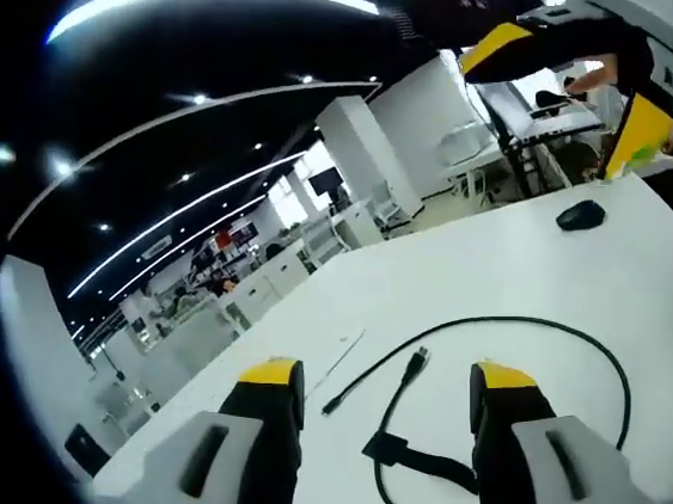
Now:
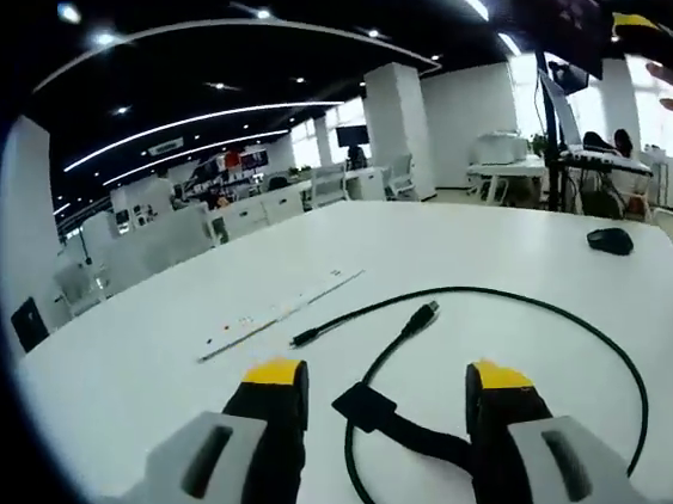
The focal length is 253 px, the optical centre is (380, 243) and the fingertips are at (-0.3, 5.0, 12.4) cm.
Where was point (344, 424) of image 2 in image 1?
[372, 464]
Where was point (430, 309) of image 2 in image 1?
[421, 356]
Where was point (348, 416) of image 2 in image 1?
[373, 457]
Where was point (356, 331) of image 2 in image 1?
[367, 391]
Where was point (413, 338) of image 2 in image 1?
[412, 384]
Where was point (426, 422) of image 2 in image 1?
[431, 450]
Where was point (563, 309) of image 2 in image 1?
[549, 320]
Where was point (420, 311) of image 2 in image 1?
[412, 359]
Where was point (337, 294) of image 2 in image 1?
[348, 359]
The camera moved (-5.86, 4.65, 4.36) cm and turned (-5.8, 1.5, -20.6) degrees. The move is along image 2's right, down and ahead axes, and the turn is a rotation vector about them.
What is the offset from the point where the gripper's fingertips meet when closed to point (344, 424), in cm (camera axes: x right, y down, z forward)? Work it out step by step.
In image 1: (372, 464)
Lens distortion: too large to triangulate
Estimated depth: about 15.6 cm
Right of the camera: about -2.8 cm
Down from the camera: about 13.9 cm
Offset = (right, down, depth) - fingertips = (-2.8, 13.9, 15.6) - (-0.3, 5.0, 12.4) = (-2.5, 8.9, 3.2) cm
Would the fingertips close on that exact spot? no
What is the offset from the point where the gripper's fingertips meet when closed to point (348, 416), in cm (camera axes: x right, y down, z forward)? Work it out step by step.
In image 1: (373, 457)
Lens distortion: too large to triangulate
Estimated depth: about 16.3 cm
Right of the camera: about -2.5 cm
Down from the camera: about 13.5 cm
Offset = (right, down, depth) - fingertips = (-2.5, 13.5, 16.3) - (-0.3, 5.0, 12.4) = (-2.2, 8.5, 3.9) cm
Would the fingertips close on that exact spot? no
